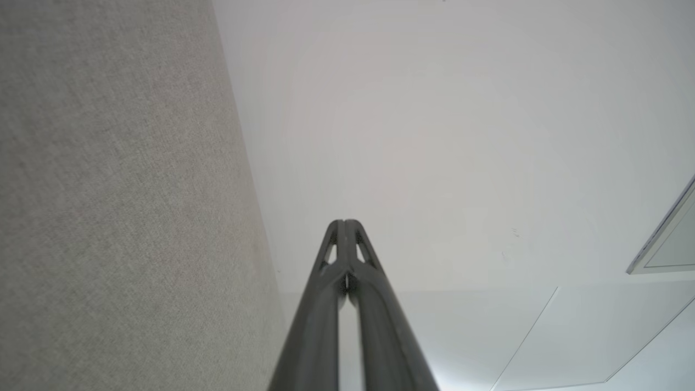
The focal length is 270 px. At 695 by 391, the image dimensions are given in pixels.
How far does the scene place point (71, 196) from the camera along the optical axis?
0.437 ft

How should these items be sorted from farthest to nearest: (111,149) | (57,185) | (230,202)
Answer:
(230,202), (111,149), (57,185)

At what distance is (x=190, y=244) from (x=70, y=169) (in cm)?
11.2

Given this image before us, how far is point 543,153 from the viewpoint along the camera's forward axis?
528 millimetres

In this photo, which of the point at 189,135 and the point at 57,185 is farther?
the point at 189,135

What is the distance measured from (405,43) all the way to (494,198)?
14.43 inches

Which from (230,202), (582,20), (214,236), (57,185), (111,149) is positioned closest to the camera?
(57,185)

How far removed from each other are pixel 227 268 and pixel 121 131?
182 millimetres

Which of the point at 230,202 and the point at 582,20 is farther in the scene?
the point at 582,20

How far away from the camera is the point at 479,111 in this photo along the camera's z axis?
19.46 inches

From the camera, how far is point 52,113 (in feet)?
0.410

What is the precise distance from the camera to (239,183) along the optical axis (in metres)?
0.361

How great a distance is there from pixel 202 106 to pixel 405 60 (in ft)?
1.094

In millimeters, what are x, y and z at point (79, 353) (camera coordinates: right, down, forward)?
(-143, 84, 133)

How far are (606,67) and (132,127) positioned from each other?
2.259 ft

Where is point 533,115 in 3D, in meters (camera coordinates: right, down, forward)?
(0.347, -0.151, 0.496)

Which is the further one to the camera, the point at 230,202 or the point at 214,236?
the point at 230,202

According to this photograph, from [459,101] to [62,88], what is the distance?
1.676 ft

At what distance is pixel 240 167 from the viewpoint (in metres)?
0.371

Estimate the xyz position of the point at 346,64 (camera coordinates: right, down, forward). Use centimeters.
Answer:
(-0.1, -21.7, 44.9)

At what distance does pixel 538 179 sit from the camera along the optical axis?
0.553m

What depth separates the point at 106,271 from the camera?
0.496 feet

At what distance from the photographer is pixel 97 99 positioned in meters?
0.150
